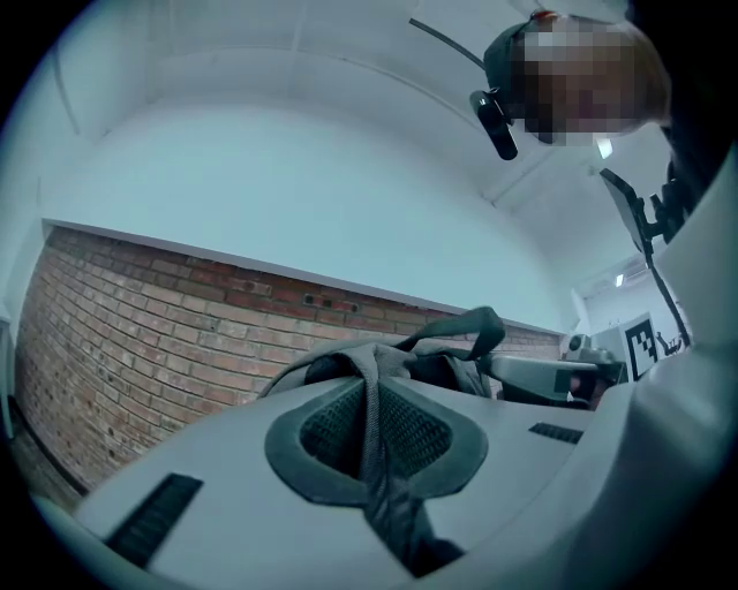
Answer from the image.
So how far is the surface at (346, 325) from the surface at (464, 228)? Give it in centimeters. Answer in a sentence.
The distance is about 107.4 cm.
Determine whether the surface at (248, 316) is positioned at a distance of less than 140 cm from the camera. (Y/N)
Y
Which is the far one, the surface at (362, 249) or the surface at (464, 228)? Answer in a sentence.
The surface at (464, 228) is the more distant one.
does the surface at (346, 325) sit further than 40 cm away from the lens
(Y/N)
Y
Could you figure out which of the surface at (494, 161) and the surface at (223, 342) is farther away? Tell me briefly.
Farther: the surface at (494, 161)
